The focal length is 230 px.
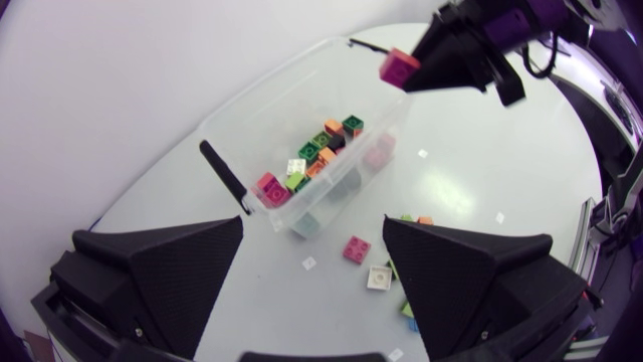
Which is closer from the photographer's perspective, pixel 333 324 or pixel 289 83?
pixel 333 324

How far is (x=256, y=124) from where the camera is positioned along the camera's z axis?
1.102 ft

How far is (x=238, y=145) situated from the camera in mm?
330

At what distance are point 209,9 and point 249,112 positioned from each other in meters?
0.330

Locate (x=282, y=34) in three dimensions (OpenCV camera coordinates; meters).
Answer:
(-0.083, -0.367, 0.569)

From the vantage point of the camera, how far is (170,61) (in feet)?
1.373

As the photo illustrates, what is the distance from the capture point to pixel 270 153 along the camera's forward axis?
382mm

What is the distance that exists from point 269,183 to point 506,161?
1.566 feet

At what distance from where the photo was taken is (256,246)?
356 millimetres

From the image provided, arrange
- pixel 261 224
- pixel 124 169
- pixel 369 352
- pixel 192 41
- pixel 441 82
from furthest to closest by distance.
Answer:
pixel 124 169 > pixel 192 41 > pixel 261 224 > pixel 369 352 > pixel 441 82

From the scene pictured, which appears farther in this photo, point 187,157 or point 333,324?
point 187,157

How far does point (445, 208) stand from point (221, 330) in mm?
422

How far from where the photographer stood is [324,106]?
16.26 inches

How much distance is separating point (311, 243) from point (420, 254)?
29.0 cm

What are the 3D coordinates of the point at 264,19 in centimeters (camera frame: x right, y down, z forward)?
(-12.5, -38.2, 50.7)

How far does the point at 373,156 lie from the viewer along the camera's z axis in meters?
0.305

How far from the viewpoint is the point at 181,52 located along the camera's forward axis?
42.4 centimetres

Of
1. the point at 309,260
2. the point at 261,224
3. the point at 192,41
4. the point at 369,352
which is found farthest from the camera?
the point at 192,41

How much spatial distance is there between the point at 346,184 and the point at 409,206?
13.4cm

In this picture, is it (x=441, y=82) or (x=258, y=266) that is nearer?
(x=441, y=82)

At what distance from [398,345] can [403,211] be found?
21.4 cm

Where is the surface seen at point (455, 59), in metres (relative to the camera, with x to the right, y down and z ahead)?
(0.114, -0.083, 0.141)

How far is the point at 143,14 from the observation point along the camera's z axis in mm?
303
